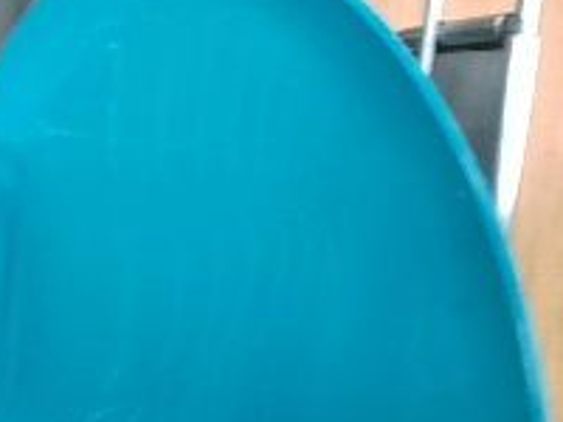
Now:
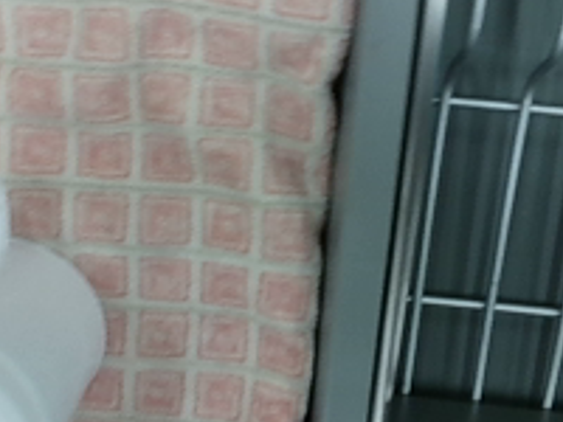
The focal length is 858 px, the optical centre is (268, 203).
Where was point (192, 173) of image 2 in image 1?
out of view
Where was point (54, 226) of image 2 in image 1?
out of view
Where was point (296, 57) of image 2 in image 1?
out of view
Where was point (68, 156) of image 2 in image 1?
out of view
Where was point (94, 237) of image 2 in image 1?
out of view
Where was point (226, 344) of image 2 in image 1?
out of view
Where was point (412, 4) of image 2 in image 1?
out of view
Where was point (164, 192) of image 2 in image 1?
out of view
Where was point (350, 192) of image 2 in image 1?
out of view
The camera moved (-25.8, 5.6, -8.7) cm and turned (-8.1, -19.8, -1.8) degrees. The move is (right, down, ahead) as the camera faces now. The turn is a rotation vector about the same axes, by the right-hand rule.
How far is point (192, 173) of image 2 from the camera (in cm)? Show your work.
Same point in image 1: out of view, so can't triangulate
Estimated depth ≈ 29.5 cm
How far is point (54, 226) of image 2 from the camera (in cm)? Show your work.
Same point in image 1: out of view, so can't triangulate
Estimated depth ≈ 29.9 cm
